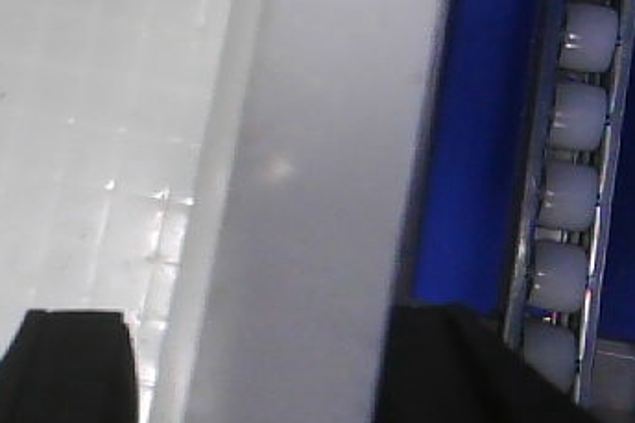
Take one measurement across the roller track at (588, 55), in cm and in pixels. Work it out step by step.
True size ≈ 3.9 cm
Edge pixels: (534, 49), (630, 61)
Size in the image = √((630 - 534)² + (61 - 49)²) = 97 px
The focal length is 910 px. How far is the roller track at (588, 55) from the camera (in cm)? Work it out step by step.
Depth = focal length × true size / size in the image = 910 × 3.9 / 97 = 36.6 cm
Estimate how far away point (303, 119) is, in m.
0.094
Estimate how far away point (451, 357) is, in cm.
10.3
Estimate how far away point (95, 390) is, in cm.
9.7
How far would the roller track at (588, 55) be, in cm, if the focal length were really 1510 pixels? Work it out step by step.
Depth = focal length × true size / size in the image = 1510 × 3.9 / 97 = 60.7 cm
